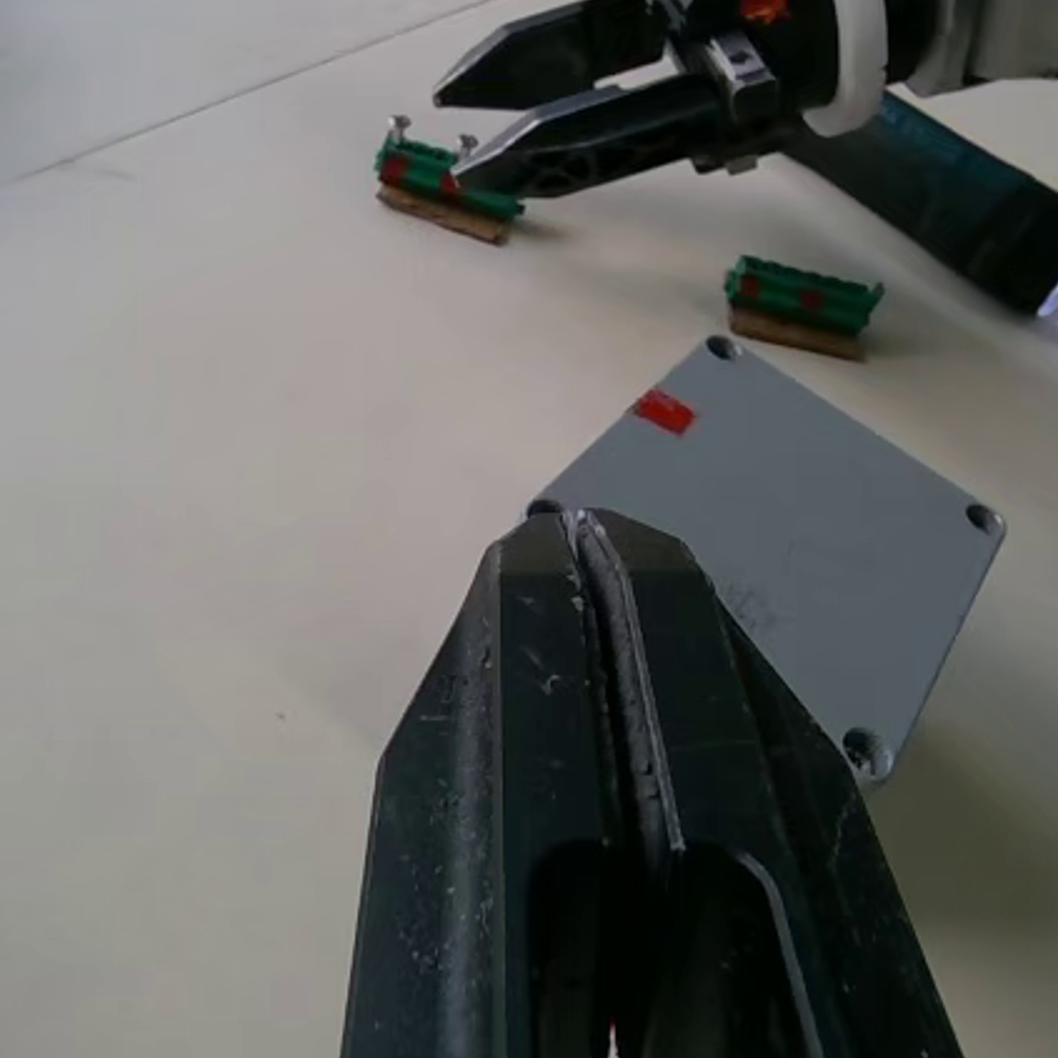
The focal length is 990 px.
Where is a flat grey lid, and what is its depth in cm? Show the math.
Location: (801, 531)
Opposite edges: (644, 395), (942, 661)
Apparent size = √((942 - 644)² + (661 - 395)²) = 399 px
Real size ≈ 7.4 cm
Depth = focal length × real size / apparent size = 990 × 7.4 / 399 = 18.4 cm
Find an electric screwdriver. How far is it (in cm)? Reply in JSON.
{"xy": [956, 193], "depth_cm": 35.3}
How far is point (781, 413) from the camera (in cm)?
20.6
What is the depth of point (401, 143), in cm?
30.7
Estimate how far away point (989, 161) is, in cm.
35.0
